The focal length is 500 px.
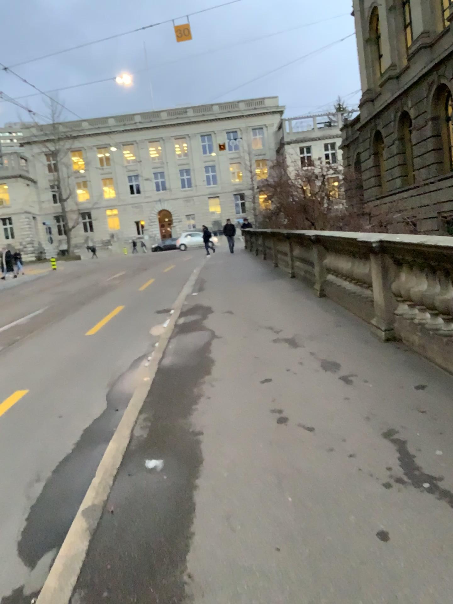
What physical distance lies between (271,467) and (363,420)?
2.61ft

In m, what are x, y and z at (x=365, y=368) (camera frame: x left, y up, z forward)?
(-1.22, -0.63, 4.40)

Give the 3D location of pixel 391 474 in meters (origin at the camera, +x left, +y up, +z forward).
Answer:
(-0.88, -0.95, 2.68)

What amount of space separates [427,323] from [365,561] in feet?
9.09

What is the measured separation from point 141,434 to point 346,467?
158cm

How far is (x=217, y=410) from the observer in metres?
3.96

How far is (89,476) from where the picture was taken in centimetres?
334

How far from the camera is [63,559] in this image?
2.41 m

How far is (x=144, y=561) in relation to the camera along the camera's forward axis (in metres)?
2.31

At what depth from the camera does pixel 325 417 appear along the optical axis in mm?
3512

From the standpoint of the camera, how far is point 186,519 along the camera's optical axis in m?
2.57

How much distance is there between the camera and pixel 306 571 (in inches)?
82.2

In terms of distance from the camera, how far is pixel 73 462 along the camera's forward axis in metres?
3.62

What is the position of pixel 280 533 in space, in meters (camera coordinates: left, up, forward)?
(-0.26, -1.11, 2.35)

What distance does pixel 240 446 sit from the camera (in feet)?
10.8

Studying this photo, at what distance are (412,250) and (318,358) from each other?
134cm
